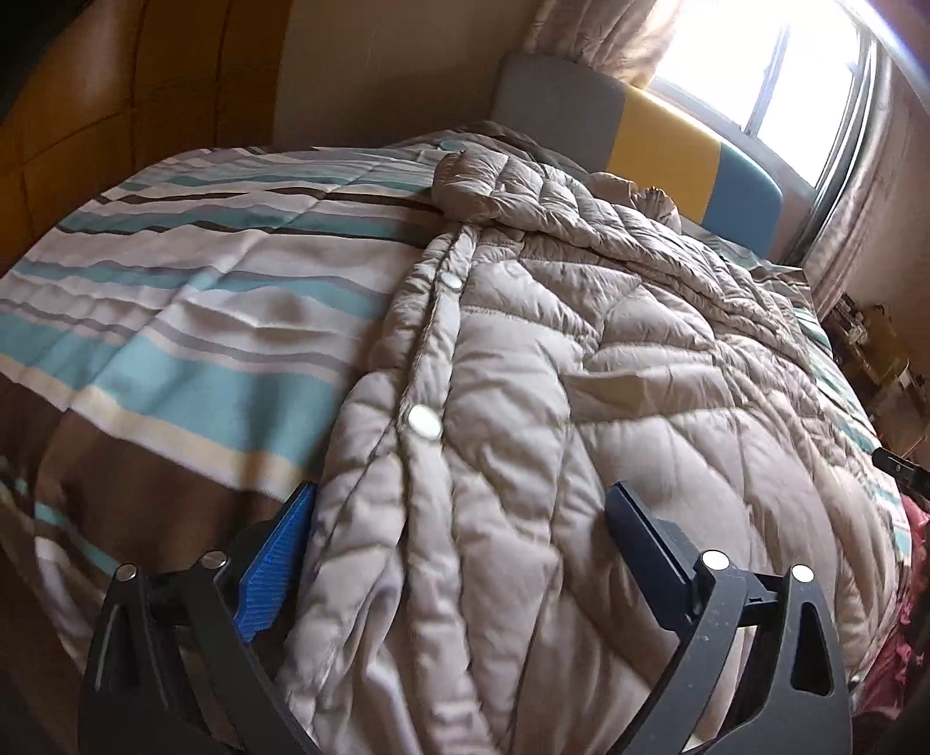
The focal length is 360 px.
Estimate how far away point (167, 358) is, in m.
0.14
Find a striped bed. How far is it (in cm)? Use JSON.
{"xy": [175, 302], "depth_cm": 16.9}
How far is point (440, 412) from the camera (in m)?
0.12
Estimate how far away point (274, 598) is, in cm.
7.1
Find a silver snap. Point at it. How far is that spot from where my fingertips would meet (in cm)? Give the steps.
Where the fingertips would meet: pixel (463, 483), depth ≈ 13.1 cm
Silver snap: pixel (423, 420), depth ≈ 11.8 cm
Forward = object depth - fingertip depth = 11.8 - 13.1 = -1.3 cm
Right of the fingertips ≈ -1.3 cm
Down from the fingertips ≈ -2.5 cm
Distance = √(forward² + right² + down²) = √((-1.3)² + (-1.3)² + (-2.5)²) = 3.1 cm
